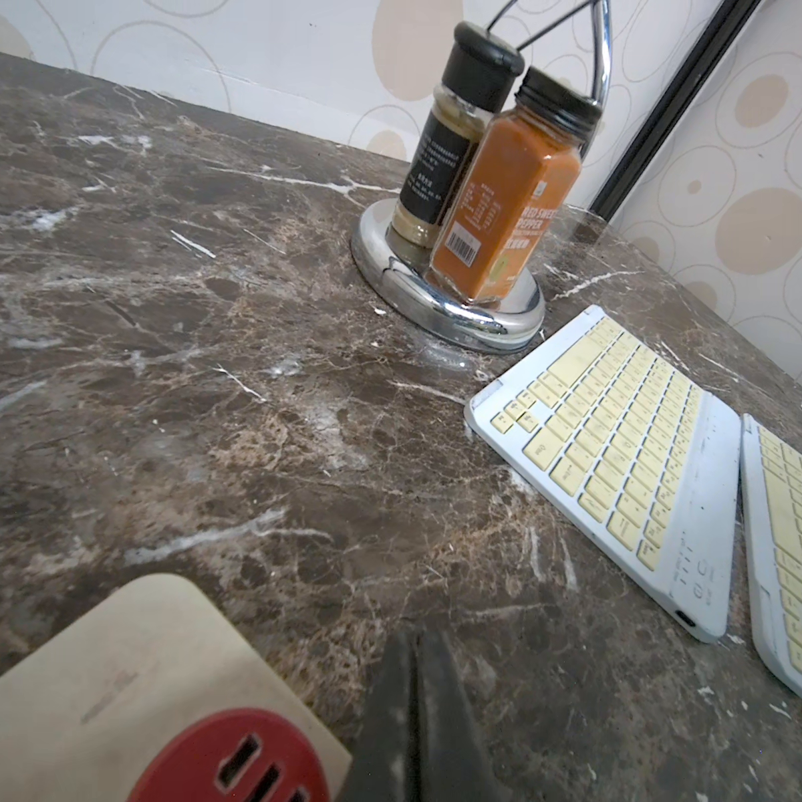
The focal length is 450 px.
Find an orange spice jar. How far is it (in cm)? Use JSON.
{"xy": [522, 174], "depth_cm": 22.2}
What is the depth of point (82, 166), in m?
0.240
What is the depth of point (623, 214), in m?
0.749
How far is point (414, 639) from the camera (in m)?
0.088
